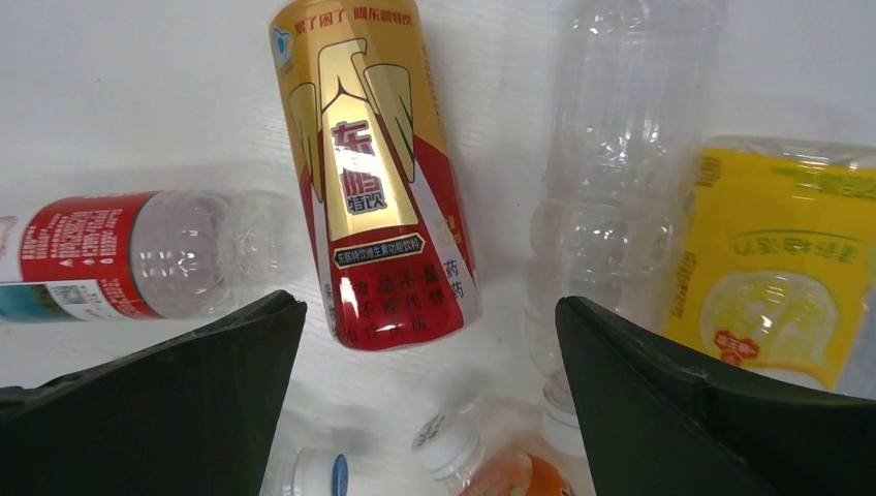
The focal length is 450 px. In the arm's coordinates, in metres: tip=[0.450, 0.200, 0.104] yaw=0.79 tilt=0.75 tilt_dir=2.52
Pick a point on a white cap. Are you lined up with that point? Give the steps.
White cap: at (448, 436)
Where the gripper would land, going straight down: (437, 285)
Error right in the image ~ 0.002 m
Error up in the image ~ -0.076 m
Image right, in the arm's axes = (cos(yaw), sin(yaw)) = (cos(0.79), sin(0.79)) = (0.704, 0.710)
Image up, in the arm's axes = (-sin(yaw), cos(yaw)) = (-0.710, 0.704)
Move = error right * image right + error up * image up = 0.002 * (0.704, 0.710) + (-0.076) * (-0.710, 0.704) = (0.055, -0.052) m
New position = tip + move = (0.450, 0.200) + (0.055, -0.052) = (0.505, 0.148) m
Length of the move = sqrt(0.055**2 + (-0.052)**2) = 0.076 m
Lined up (within 0.02 m)? 0.076 >= 0.02, so no
